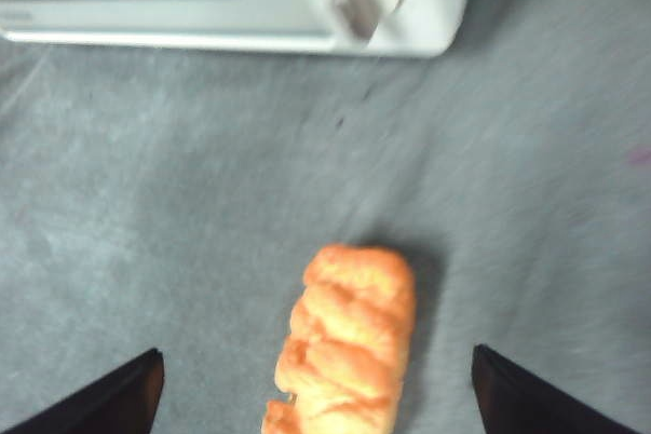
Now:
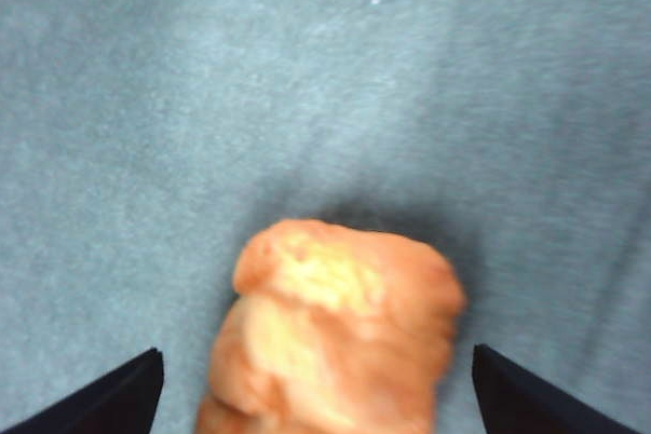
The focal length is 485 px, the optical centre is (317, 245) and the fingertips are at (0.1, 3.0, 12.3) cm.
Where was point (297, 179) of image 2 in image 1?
[343, 231]
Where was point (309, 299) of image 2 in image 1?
[334, 282]
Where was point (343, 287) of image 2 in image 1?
[350, 275]
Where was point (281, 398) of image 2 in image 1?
[321, 327]
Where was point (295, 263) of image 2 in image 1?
[329, 266]
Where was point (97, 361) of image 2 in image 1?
[242, 333]
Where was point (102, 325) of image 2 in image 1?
[245, 315]
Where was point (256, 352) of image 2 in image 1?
[308, 306]
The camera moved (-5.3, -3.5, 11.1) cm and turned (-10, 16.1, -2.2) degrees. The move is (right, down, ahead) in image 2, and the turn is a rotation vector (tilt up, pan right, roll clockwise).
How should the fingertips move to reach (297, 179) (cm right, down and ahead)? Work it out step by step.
Same point in image 1: (343, 231)
Lens distortion: small
Corrected for the turn = (343, 231) rotated by (10, -16.1, 2.2) degrees = (206, 141)
Shift in x = 206 - 297 = -91 px
Pixels from centre = 206 - 317 = -111 px
Depth = (focal length * move right - pixels from centre * move ahead) / shift = (485 * (-5.3) - (-111) * 11.1) / (-91) = (-2570.5 - (-1232.1)) / (-91) = -1338.4 / (-91) = 14.7 cm
Right of the camera = (x - centre x) * depth / focal length = (297 - 317) * 14.7 / 485 = -0.6 cm
Down from the camera = (y - centre y) * depth / focal length = (179 - 245) * 14.7 / 485 = -2.0 cm
Offset = (right, down, depth) - fingertips = (-0.6, -2.0, 14.7) - (0.1, 3.0, 12.3) = (-0.7, -5.0, 2.4) cm
Between the fingers? no
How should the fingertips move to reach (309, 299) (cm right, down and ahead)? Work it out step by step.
Same point in image 1: (334, 282)
Lens distortion: small
Corrected for the turn = (334, 282) rotated by (10, -16.1, 2.2) degrees = (195, 194)
Shift in x = 195 - 309 = -114 px
Pixels from centre = 195 - 317 = -122 px
Depth = (focal length * move right - pixels from centre * move ahead) / shift = (485 * (-5.3) - (-122) * 11.1) / (-114) = (-2570.5 - (-1354.2)) / (-114) = -1216.3 / (-114) = 10.7 cm
Right of the camera = (x - centre x) * depth / focal length = (309 - 317) * 10.7 / 485 = -0.2 cm
Down from the camera = (y - centre y) * depth / focal length = (299 - 245) * 10.7 / 485 = 1.2 cm
Offset = (right, down, depth) - fingertips = (-0.2, 1.2, 10.7) - (0.1, 3.0, 12.3) = (-0.3, -1.8, -1.6) cm
Between the fingers? no
